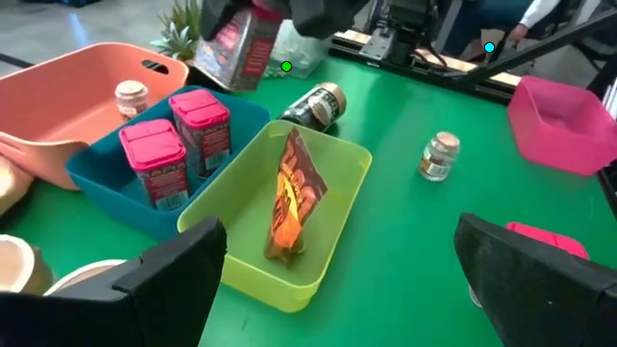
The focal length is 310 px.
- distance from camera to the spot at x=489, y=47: 2.010 m
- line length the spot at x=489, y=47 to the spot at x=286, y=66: 1.968 m
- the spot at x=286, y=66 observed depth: 0.586 m
